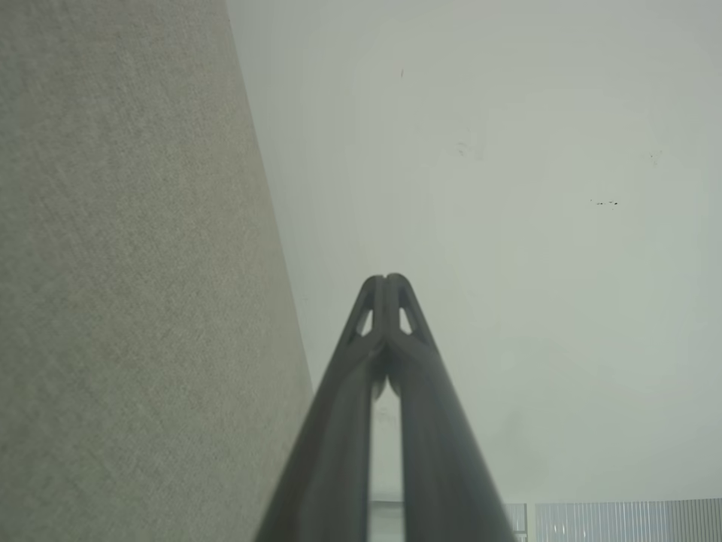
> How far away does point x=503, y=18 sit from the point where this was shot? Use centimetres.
approximately 44.1cm
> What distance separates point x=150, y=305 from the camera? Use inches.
approximately 8.3in
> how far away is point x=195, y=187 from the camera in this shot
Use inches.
approximately 10.0in
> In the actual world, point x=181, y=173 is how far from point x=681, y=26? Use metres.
approximately 0.609m
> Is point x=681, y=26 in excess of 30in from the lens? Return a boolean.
false
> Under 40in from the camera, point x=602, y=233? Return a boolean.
true
